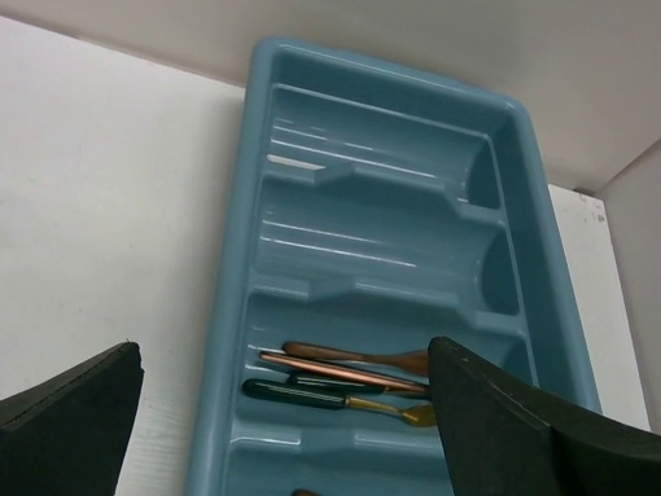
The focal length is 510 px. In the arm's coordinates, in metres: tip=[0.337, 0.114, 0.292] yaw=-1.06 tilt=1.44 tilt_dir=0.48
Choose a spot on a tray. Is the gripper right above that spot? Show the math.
Tray: pixel (393, 222)
Where the gripper would land: (222, 476)
Error right in the image ≈ 0.151 m
Error up in the image ≈ 0.251 m
Image right, in the arm's axes = (cos(yaw), sin(yaw)) = (cos(-1.06), sin(-1.06)) = (0.489, -0.872)
Image up, in the arm's axes = (-sin(yaw), cos(yaw)) = (0.872, 0.489)
Move = error right × image right + error up × image up = 0.151 × (0.489, -0.872) + 0.251 × (0.872, 0.489) = (0.293, -0.009) m
Target = tip + move = (0.337, 0.114) + (0.293, -0.009) = (0.630, 0.105) m
Distance to move = √(0.293² + (-0.009)²) = 0.293 m
Lined up (within 0.02 m)? 0.293 ≥ 0.02, so no
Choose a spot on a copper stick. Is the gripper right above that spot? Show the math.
Copper stick: pixel (344, 372)
Where the gripper would land: (222, 476)
Error right in the image ≈ 0.099 m
Error up in the image ≈ 0.099 m
Image right, in the arm's axes = (cos(yaw), sin(yaw)) = (cos(-1.06), sin(-1.06)) = (0.489, -0.872)
Image up, in the arm's axes = (-sin(yaw), cos(yaw)) = (0.872, 0.489)
Move = error right × image right + error up × image up = 0.099 × (0.489, -0.872) + 0.099 × (0.872, 0.489) = (0.135, -0.038) m
Target = tip + move = (0.337, 0.114) + (0.135, -0.038) = (0.472, 0.076) m
Distance to move = √(0.135² + (-0.038)²) = 0.140 m
Lined up (within 0.02 m)? 0.140 ≥ 0.02, so no
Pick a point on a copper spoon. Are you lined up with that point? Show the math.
Copper spoon: pixel (410, 361)
Where the gripper would land: (222, 476)
Error right in the image ≈ 0.160 m
Error up in the image ≈ 0.114 m
Image right, in the arm's axes = (cos(yaw), sin(yaw)) = (cos(-1.06), sin(-1.06)) = (0.489, -0.872)
Image up, in the arm's axes = (-sin(yaw), cos(yaw)) = (0.872, 0.489)
Move = error right × image right + error up × image up = 0.160 × (0.489, -0.872) + 0.114 × (0.872, 0.489) = (0.178, -0.084) m
Target = tip + move = (0.337, 0.114) + (0.178, -0.084) = (0.515, 0.030) m
Distance to move = √(0.178² + (-0.084)²) = 0.197 m
Lined up (within 0.02 m)? 0.197 ≥ 0.02, so no
